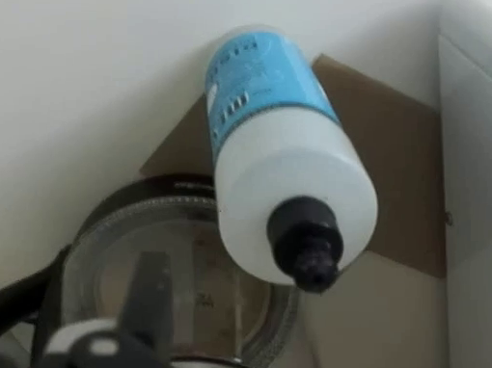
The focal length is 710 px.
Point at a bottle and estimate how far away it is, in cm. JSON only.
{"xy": [284, 149], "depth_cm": 25.5}
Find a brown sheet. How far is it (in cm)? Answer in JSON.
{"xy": [384, 159], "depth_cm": 45.5}
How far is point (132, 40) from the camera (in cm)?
40.9
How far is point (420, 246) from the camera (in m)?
0.488
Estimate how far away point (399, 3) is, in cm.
40.9
